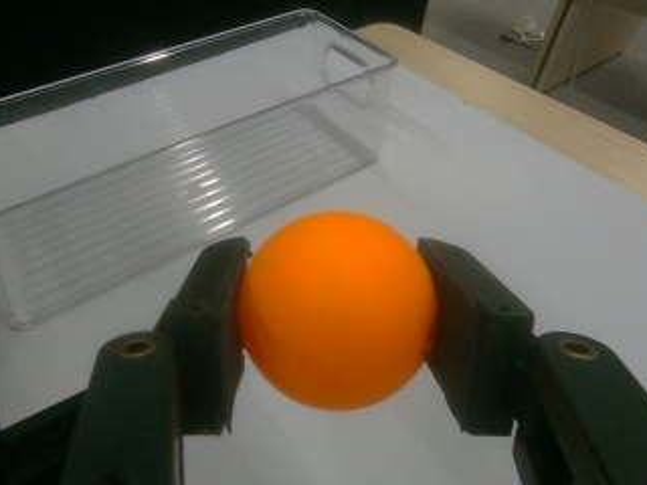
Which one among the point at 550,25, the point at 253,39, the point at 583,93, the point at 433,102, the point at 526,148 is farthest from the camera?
the point at 583,93

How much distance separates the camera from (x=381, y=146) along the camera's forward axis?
0.31m

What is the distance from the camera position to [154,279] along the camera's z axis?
0.796 feet

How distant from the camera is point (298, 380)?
7.6cm

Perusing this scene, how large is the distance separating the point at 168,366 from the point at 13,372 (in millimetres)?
198

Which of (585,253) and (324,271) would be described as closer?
(324,271)

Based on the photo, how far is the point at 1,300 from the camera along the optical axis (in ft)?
0.66

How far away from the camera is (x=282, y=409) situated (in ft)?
0.65

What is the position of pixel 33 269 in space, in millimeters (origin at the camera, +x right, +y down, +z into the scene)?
(-141, 13, 203)

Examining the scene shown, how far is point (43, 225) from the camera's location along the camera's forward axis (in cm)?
18.8

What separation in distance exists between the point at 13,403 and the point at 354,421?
0.16m

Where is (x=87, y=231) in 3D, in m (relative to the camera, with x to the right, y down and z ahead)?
(-0.115, -0.005, 0.207)

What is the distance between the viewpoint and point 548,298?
0.812ft

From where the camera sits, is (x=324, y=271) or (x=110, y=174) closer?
(x=324, y=271)

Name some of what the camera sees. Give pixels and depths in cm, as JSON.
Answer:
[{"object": "orange ball", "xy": [334, 308], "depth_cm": 7.2}]

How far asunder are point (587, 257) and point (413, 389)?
0.458 feet

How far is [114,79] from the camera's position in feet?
0.84

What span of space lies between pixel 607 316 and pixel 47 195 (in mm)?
281
